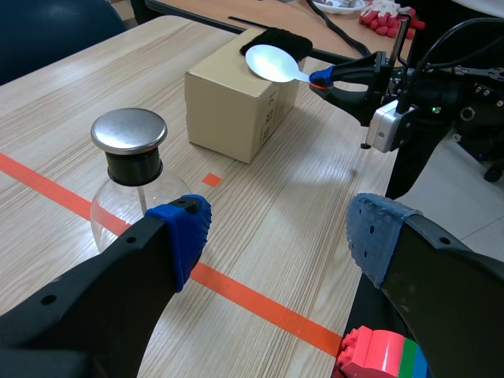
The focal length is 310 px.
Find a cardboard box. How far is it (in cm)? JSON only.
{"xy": [229, 103], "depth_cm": 37.0}
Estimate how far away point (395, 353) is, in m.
0.232
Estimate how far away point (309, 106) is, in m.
0.531
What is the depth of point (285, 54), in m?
0.400
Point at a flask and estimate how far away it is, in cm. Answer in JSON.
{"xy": [130, 168], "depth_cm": 21.7}
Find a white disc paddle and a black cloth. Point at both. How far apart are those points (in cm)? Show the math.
White disc paddle: pixel (268, 62), depth ≈ 38.4 cm
Black cloth: pixel (277, 38), depth ≈ 42.2 cm
Difference across the image ≈ 5.2 cm
Depth difference = 42.2 − 38.4 = 3.8 cm
Distance = √(difference across the image² + depth difference²) = √(5.2² + 3.8²) = 6.4 cm
